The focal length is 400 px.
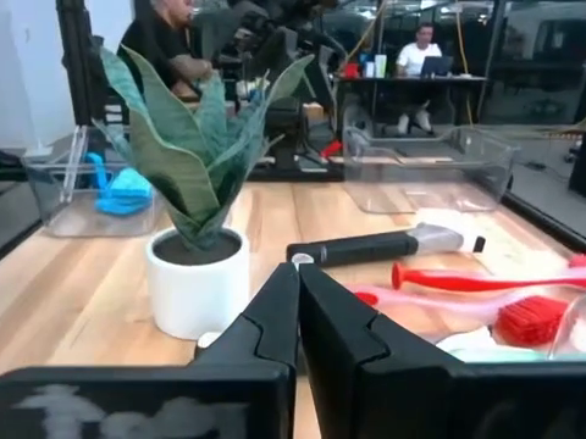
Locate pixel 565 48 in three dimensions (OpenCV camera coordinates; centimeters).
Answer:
(286.7, -180.7, 432.0)

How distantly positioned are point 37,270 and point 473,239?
0.537 m

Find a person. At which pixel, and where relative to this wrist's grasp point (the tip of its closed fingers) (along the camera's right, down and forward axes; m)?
[423, 55], offset (1.340, -1.723, 4.077)

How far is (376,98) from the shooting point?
4244 millimetres

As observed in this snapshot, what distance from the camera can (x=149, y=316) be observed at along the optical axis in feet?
1.246

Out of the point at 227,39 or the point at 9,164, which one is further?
the point at 9,164

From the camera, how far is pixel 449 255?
515 millimetres

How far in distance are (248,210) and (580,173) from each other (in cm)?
352.0

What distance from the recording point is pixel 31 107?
347.4 cm

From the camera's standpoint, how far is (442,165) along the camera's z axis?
24.05 inches

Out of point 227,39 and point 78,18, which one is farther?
point 78,18

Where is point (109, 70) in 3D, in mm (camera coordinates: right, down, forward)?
(-155, -127, 325)

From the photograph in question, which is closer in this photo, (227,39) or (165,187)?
(165,187)

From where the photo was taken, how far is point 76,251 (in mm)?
487

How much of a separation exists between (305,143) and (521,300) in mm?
494

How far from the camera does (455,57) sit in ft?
14.483

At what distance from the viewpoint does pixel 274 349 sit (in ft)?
0.203

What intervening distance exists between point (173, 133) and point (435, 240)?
13.82 inches
